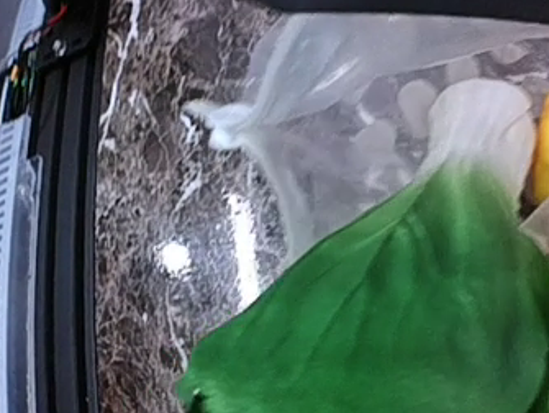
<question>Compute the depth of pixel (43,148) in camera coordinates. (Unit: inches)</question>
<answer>17.7 inches</answer>
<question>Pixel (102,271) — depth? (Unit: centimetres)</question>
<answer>38.0 centimetres</answer>
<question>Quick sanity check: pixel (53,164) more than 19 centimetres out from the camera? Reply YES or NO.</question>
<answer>YES</answer>
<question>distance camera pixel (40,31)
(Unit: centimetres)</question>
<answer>51.2 centimetres</answer>
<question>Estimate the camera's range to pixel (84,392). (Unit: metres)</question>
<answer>0.349 metres</answer>
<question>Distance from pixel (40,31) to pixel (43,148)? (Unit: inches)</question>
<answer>5.7 inches</answer>
